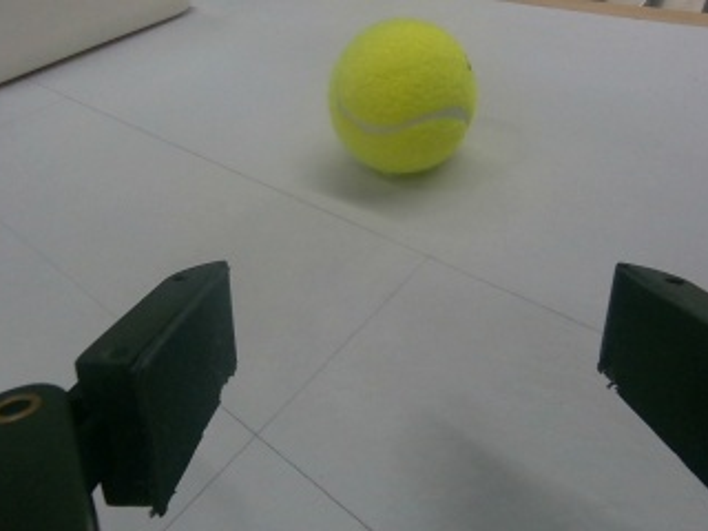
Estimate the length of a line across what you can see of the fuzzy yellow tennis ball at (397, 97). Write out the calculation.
Actual span ≈ 6.0 cm
Edges: (330, 97), (474, 97)
Span in the image = 474 − 330 = 144 px
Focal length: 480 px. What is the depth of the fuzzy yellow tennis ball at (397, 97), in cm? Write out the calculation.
Distance = focal length × actual span / span in the image = 480 × 6.0 / 144 = 20.0 cm
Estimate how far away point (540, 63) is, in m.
0.314
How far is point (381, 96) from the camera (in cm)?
19.0
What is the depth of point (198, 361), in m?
0.080
